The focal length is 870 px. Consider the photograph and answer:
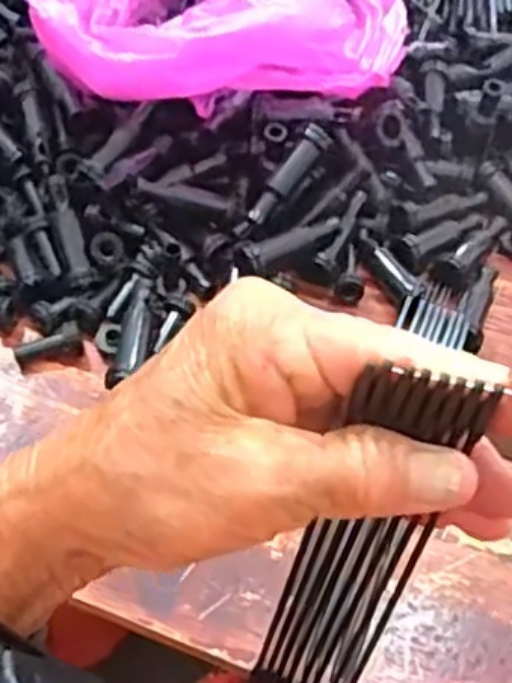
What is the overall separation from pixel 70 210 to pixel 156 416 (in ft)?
1.00

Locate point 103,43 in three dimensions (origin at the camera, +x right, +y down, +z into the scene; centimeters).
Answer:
(-8.7, -17.0, 50.1)

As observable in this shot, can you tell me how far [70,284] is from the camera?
1.637ft

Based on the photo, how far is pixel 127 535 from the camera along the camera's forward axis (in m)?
0.23

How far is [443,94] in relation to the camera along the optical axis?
0.58 meters

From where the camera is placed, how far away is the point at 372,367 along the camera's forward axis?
22.7 centimetres

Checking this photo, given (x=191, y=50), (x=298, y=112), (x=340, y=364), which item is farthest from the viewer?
(x=298, y=112)

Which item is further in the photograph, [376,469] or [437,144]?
[437,144]

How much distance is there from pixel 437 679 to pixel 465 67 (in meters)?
0.41

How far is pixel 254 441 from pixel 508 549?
26.1cm

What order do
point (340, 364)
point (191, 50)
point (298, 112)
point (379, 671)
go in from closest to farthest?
point (340, 364) → point (379, 671) → point (191, 50) → point (298, 112)

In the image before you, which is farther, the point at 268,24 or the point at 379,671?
the point at 268,24

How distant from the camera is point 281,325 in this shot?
22.8 cm

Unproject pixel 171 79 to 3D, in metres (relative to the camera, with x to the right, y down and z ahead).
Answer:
(-0.048, -0.148, 0.499)

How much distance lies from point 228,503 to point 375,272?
32.5cm

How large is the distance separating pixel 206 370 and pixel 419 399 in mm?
56

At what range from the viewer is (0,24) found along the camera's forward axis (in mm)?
594

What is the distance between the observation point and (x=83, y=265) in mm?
502

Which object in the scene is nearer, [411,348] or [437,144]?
[411,348]

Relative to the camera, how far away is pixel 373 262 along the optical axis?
1.723ft

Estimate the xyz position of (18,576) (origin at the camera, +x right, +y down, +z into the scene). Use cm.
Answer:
(-6.8, 6.7, 24.5)

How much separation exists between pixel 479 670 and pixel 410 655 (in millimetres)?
33

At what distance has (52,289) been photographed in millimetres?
497
